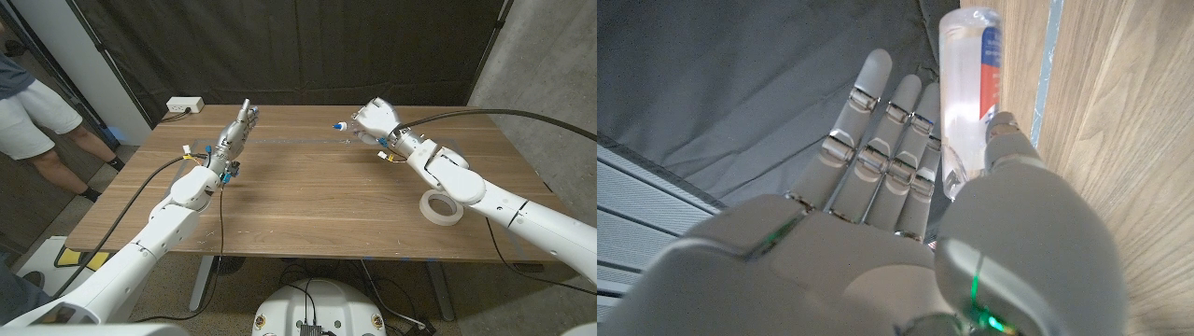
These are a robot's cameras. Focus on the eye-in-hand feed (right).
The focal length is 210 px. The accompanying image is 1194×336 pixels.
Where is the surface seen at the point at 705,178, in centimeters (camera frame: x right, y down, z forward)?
(-57.1, 0.9, 61.1)

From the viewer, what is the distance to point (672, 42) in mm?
398

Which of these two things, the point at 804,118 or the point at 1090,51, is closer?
the point at 1090,51

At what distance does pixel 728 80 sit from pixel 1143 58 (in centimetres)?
66.1

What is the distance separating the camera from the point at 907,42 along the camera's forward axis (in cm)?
48.1

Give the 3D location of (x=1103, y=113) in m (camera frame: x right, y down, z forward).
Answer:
(0.240, -0.066, 0.243)

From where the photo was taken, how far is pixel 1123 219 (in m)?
0.28

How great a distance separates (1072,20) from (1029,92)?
0.14 meters

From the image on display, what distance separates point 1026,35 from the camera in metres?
0.31

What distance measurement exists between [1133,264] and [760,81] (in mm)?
745

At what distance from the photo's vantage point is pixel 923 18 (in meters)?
0.46

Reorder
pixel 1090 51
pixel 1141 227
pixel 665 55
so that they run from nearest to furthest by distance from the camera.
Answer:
pixel 1090 51, pixel 1141 227, pixel 665 55

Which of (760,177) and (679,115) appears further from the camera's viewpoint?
(760,177)

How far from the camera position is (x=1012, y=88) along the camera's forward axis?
408mm

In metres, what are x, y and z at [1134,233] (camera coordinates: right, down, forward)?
(0.312, 0.072, 0.274)

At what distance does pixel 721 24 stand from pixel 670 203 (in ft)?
2.31

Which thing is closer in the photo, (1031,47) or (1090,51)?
(1090,51)

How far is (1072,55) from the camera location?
0.820ft

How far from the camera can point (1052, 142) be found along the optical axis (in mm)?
359

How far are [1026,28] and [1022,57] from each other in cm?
4.5

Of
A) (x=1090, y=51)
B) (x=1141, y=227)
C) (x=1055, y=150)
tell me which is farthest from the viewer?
(x=1055, y=150)

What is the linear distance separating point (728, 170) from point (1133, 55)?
836 millimetres

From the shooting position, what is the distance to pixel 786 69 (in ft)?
1.54
